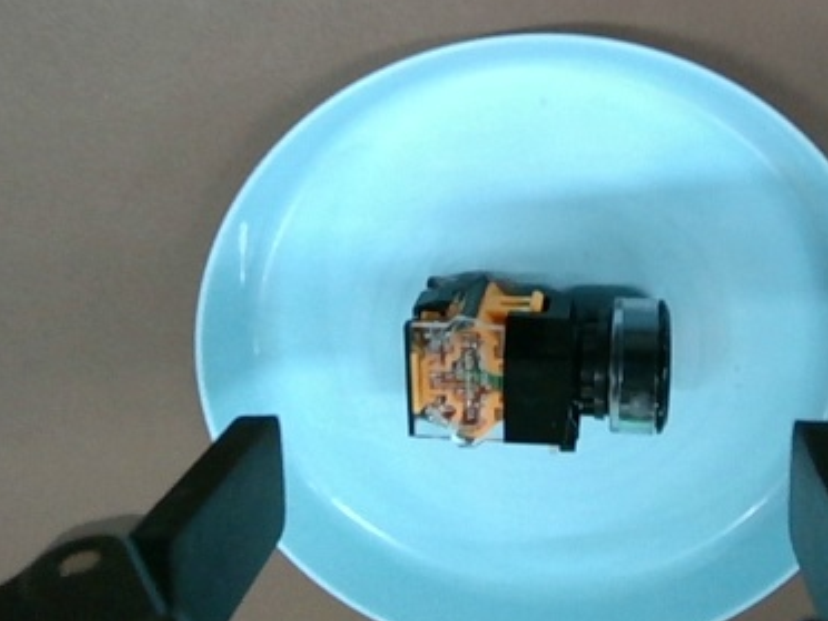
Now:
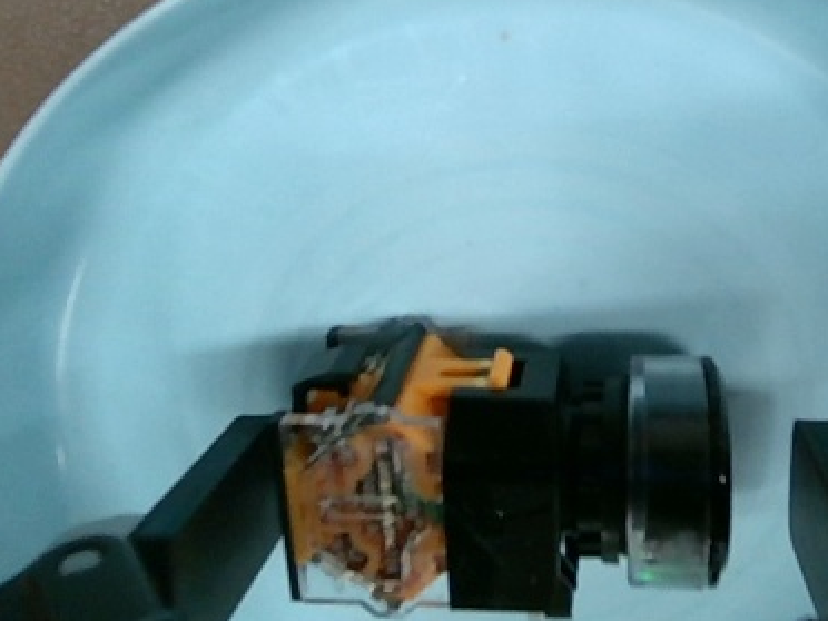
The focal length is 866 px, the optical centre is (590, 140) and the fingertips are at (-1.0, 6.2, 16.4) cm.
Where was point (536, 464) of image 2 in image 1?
[557, 356]
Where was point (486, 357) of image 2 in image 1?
[527, 295]
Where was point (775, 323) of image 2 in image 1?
[705, 281]
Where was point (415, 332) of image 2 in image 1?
[482, 281]
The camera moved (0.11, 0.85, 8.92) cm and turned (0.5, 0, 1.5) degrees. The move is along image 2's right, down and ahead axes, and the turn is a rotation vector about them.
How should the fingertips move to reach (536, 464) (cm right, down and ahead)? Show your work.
Match in image 1: (557, 356)
Lens distortion: small
With the camera's turn undone = (557, 356) rotated by (-0.5, 0, -1.5) degrees = (563, 365)
Parallax in y = 365 - 464 = -99 px
Pixels from centre = 365 - 140 = 225 px
Depth = (focal length * move down - pixels from centre * move ahead) / parallax = (866 * 0.85 - 225 * 8.92) / (-99) = (736.1 - 2007) / (-99) = -1270.9 / (-99) = 12.8 cm
Right of the camera = (x - centre x) * depth / focal length = (536 - 590) * 12.8 / 866 = -0.8 cm
Down from the camera = (y - centre y) * depth / focal length = (464 - 140) * 12.8 / 866 = 4.8 cm
From the fingertips = (right, down, depth) - fingertips = (-0.8, 4.8, 12.8) - (-1.0, 6.2, 16.4) = (0.2, -1.4, -3.6) cm
Between the fingers? maybe
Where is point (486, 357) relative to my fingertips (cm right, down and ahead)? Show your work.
Match in image 1: (527, 295)
Lens distortion: small
With the camera's turn undone = (527, 295) rotated by (-0.5, 0, -1.5) degrees = (531, 304)
Parallax in y = 304 - 357 = -53 px
Pixels from centre = 304 - 140 = 164 px
Depth = (focal length * move down - pixels from centre * move ahead) / parallax = (866 * 0.85 - 164 * 8.92) / (-53) = (736.1 - 1462.88) / (-53) = -726.78 / (-53) = 13.7 cm
Right of the camera = (x - centre x) * depth / focal length = (486 - 590) * 13.7 / 866 = -1.6 cm
Down from the camera = (y - centre y) * depth / focal length = (357 - 140) * 13.7 / 866 = 3.4 cm
From the fingertips = (right, down, depth) - fingertips = (-1.6, 3.4, 13.7) - (-1.0, 6.2, 16.4) = (-0.6, -2.8, -2.7) cm
Between the fingers? no
